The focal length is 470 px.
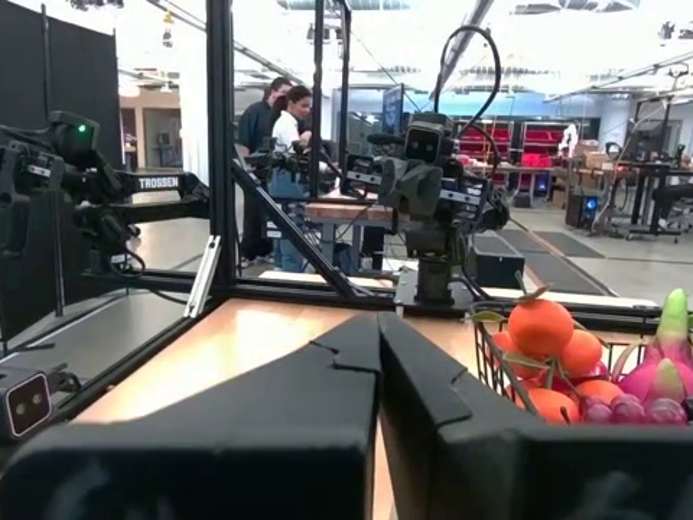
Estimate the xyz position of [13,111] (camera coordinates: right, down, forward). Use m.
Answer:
(-1.864, -0.829, 2.493)

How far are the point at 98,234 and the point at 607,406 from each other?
34.09 inches

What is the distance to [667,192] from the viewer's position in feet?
16.153

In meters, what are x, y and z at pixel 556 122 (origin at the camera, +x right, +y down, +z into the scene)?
(2.310, -1.525, 5.217)

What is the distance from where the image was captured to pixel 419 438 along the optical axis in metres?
0.067

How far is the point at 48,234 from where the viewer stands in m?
3.077

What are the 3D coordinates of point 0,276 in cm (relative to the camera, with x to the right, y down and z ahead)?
(-210.5, 10.1, 271.4)

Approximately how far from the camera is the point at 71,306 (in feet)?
11.162

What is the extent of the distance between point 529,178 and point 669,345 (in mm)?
5536

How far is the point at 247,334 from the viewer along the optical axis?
67.8 centimetres

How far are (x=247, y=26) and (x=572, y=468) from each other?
18.366 ft

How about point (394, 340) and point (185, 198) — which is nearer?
point (394, 340)

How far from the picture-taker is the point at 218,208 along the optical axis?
0.812m

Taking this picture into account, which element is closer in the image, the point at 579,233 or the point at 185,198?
the point at 185,198

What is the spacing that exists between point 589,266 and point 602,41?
2679 mm

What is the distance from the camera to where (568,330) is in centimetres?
36.4

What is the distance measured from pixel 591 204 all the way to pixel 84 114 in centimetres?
491.7

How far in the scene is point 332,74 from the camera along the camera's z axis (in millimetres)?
4585

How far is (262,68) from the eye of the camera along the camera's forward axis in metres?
5.048

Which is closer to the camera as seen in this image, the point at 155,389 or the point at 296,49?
the point at 155,389

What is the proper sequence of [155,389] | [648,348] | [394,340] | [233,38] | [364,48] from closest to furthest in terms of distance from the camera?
[394,340]
[648,348]
[155,389]
[233,38]
[364,48]

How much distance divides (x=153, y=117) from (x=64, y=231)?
1465 mm

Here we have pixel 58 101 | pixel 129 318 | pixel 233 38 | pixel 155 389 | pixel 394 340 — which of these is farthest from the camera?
pixel 129 318
